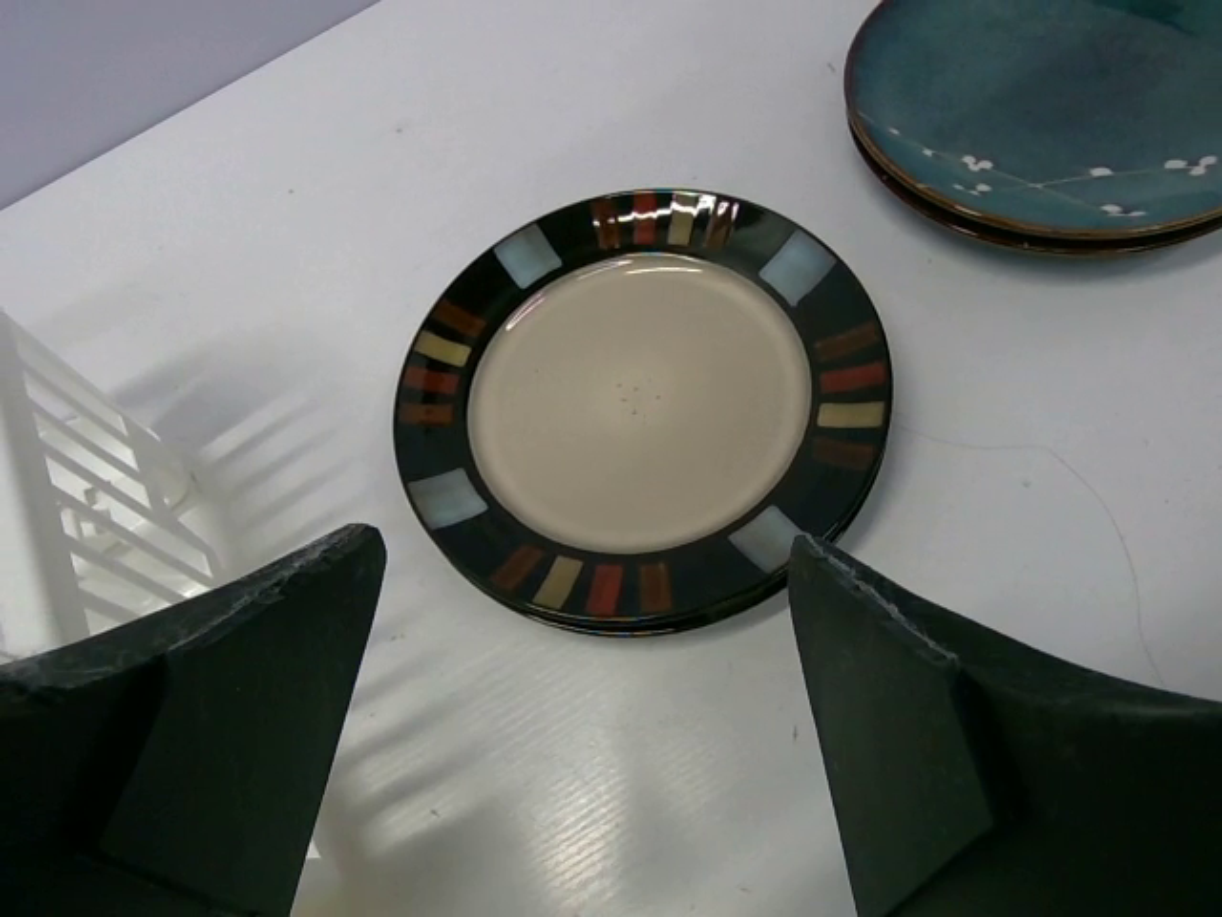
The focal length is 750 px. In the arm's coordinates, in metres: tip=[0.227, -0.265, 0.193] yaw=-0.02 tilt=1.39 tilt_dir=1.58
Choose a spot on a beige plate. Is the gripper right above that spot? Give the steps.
Beige plate: at (640, 402)
Where the gripper would land: (658, 715)
Gap right in the image ≈ -0.004 m
Gap up in the image ≈ 0.137 m
Image right, in the arm's axes = (cos(yaw), sin(yaw)) = (cos(-0.02), sin(-0.02)) = (1.000, -0.020)
Image up, in the arm's axes = (-sin(yaw), cos(yaw)) = (0.020, 1.000)
Move = gap right × image right + gap up × image up = -0.004 × (1.000, -0.020) + 0.137 × (0.020, 1.000) = (-0.001, 0.137) m
Target = tip + move = (0.227, -0.265) + (-0.001, 0.137) = (0.226, -0.128) m
Distance to move = √((-0.001)² + 0.137²) = 0.137 m
Lined up (within 0.02 m)? 0.137 ≥ 0.02, so no
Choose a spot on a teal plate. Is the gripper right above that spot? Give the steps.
Teal plate: at (1039, 115)
Where the gripper would land: (658, 715)
Gap right in the image ≈ 0.210 m
Gap up in the image ≈ 0.296 m
Image right, in the arm's axes = (cos(yaw), sin(yaw)) = (cos(-0.02), sin(-0.02)) = (1.000, -0.020)
Image up, in the arm's axes = (-sin(yaw), cos(yaw)) = (0.020, 1.000)
Move = gap right × image right + gap up × image up = 0.210 × (1.000, -0.020) + 0.296 × (0.020, 1.000) = (0.216, 0.292) m
Target = tip + move = (0.227, -0.265) + (0.216, 0.292) = (0.443, 0.027) m
Distance to move = √(0.216² + 0.292²) = 0.363 m
Lined up (within 0.02 m)? 0.363 ≥ 0.02, so no
